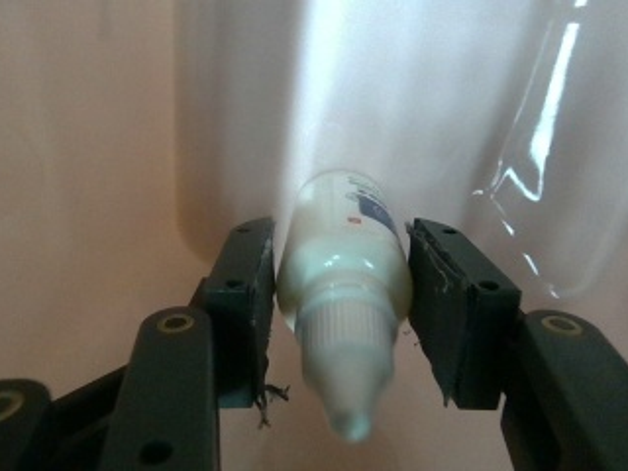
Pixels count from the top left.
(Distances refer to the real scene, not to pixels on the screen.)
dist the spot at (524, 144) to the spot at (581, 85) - 0.02 meters
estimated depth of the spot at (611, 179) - 0.13 meters
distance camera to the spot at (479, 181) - 0.13 meters
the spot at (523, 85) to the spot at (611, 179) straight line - 0.04 meters
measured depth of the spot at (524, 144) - 0.13 meters
